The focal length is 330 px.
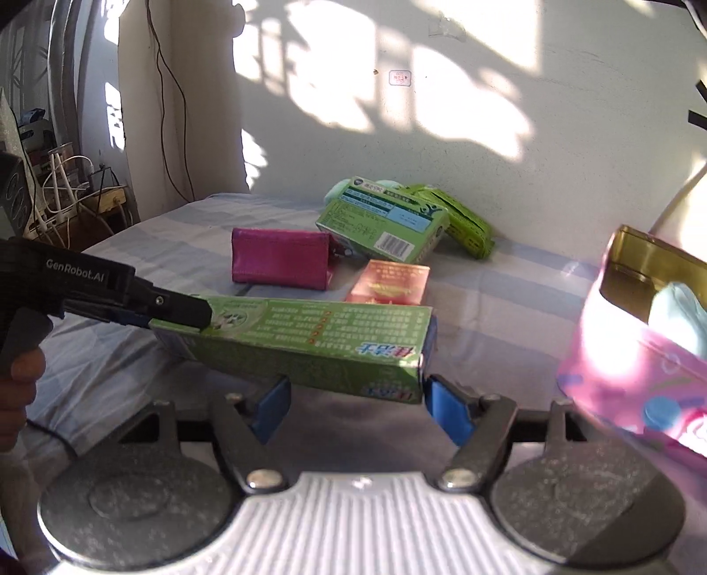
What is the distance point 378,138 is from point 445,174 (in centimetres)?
11.1

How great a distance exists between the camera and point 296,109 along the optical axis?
469 mm

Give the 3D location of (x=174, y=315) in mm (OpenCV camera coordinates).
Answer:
(-98, 6, 151)

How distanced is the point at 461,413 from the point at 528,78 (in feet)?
1.356

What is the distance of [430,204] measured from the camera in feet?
1.050

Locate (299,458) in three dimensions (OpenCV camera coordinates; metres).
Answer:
(-0.033, 0.080, 0.155)

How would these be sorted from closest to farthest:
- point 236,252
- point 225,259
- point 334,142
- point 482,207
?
1. point 236,252
2. point 225,259
3. point 482,207
4. point 334,142

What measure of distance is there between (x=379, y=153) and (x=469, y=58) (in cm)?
19.7

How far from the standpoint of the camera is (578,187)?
342mm

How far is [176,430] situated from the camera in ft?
0.223

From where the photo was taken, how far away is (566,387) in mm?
184

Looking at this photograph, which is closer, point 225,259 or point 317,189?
point 225,259

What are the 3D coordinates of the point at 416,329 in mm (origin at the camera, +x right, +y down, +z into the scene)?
(22, 10, 136)

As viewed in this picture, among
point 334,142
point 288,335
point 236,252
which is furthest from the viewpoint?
point 334,142

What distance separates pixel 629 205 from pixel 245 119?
25.40 inches

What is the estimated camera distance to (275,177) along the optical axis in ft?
1.846

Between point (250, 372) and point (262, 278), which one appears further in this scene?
point (262, 278)

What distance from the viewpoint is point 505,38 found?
282mm

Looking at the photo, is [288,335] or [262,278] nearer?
[288,335]

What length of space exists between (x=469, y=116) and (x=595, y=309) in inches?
12.77

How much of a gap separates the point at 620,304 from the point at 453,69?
351 mm

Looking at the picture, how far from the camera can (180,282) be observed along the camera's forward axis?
299mm

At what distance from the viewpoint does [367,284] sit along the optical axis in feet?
0.847
